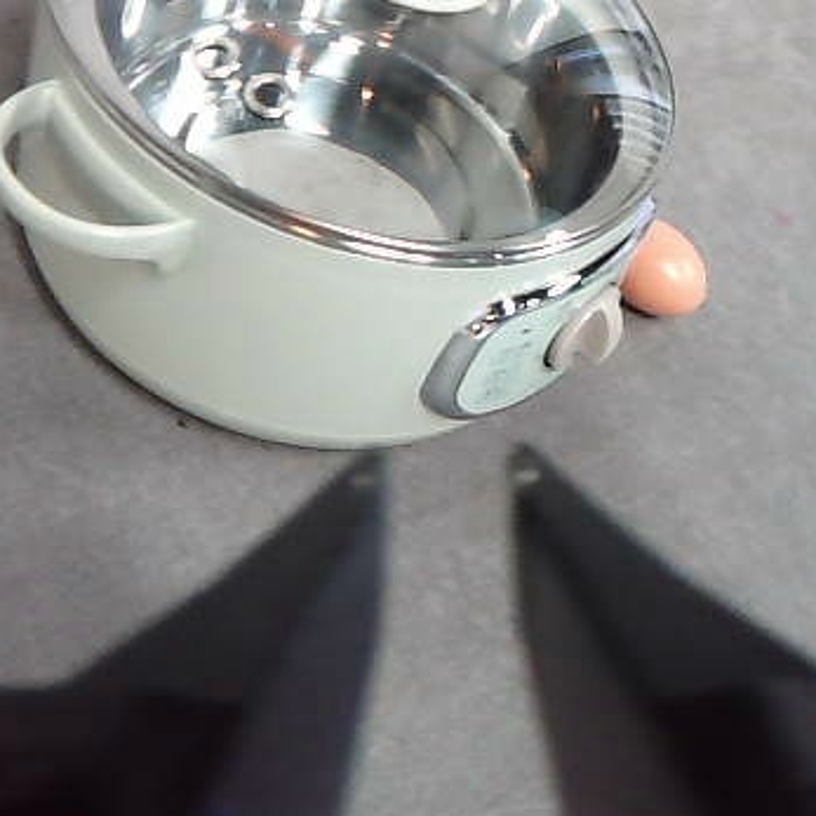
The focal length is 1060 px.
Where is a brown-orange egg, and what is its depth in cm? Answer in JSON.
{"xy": [669, 273], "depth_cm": 52.1}
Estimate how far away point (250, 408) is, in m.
0.38
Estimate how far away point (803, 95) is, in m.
0.72
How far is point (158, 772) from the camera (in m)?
0.08
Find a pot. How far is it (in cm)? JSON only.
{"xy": [339, 121], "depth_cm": 52.5}
